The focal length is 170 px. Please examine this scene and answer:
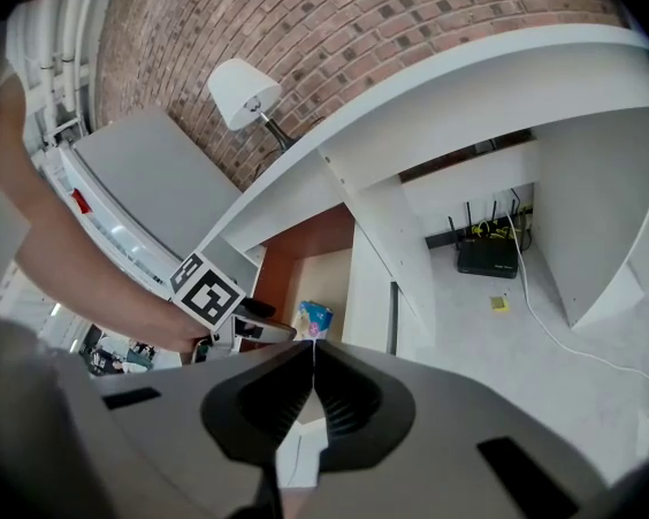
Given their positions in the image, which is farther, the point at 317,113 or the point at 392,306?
the point at 317,113

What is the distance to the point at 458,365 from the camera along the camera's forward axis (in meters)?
0.473

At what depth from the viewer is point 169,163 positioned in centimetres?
58.5

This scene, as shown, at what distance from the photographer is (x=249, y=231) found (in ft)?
1.111

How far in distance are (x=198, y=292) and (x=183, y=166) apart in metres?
0.872

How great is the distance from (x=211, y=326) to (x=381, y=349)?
24.8cm

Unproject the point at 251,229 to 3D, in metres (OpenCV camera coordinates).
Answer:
(-0.146, -0.060, 0.331)

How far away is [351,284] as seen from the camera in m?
0.230

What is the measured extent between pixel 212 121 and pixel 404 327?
1164 millimetres

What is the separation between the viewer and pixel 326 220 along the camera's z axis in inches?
12.78

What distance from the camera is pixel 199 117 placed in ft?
2.080

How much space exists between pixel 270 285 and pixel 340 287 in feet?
0.636

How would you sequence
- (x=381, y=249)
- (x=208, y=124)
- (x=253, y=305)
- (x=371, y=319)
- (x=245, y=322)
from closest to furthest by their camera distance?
(x=245, y=322), (x=371, y=319), (x=381, y=249), (x=253, y=305), (x=208, y=124)

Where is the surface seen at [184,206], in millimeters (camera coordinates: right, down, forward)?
(-620, -237, 630)

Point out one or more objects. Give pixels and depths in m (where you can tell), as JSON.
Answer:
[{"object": "box", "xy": [315, 318], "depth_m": 0.350}, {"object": "black router", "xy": [490, 253]}]

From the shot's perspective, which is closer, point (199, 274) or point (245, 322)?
point (199, 274)

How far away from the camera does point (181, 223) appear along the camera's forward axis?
609mm

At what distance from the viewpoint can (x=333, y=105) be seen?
0.529m
